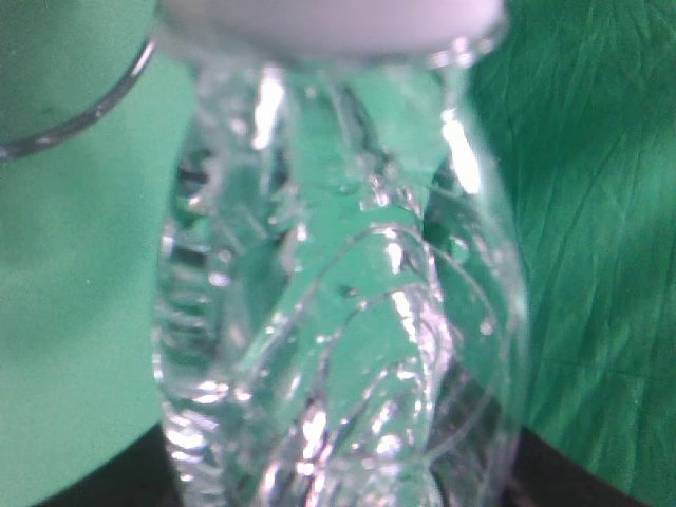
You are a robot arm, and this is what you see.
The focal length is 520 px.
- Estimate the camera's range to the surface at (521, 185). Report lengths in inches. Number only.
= 17.2
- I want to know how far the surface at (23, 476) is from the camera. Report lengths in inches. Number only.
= 6.5
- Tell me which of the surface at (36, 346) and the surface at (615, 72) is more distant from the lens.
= surface at (615, 72)
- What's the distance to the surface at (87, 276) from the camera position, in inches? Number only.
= 6.9
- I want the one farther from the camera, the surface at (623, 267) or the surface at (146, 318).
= surface at (623, 267)
